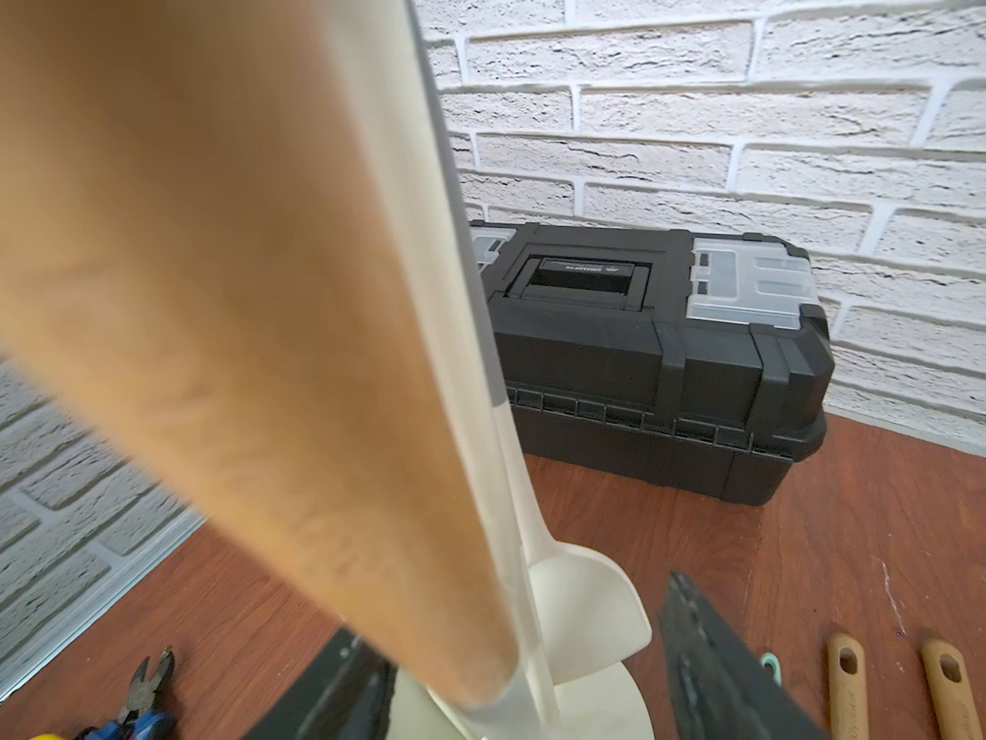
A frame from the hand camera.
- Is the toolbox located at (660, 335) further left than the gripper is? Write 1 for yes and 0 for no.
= 0
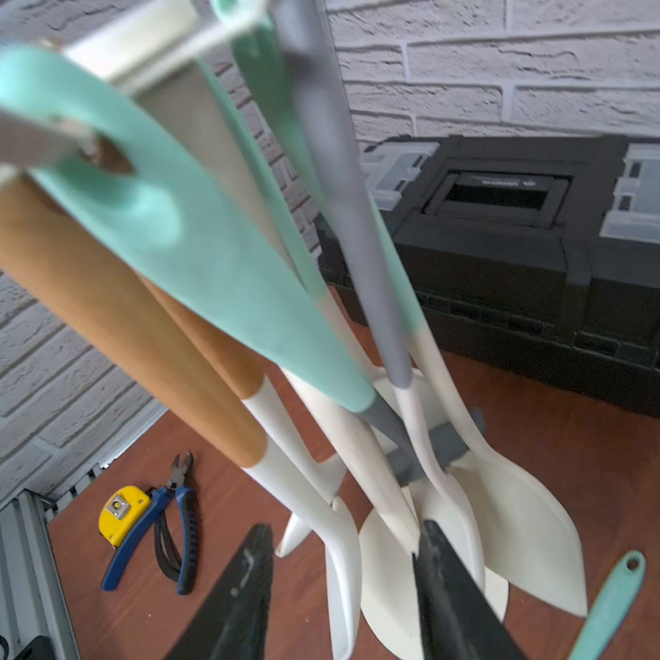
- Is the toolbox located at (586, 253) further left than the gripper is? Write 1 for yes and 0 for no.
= 0
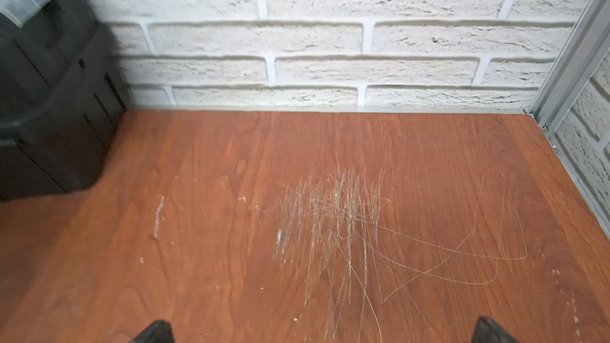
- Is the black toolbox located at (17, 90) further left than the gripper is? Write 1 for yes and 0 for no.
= 1
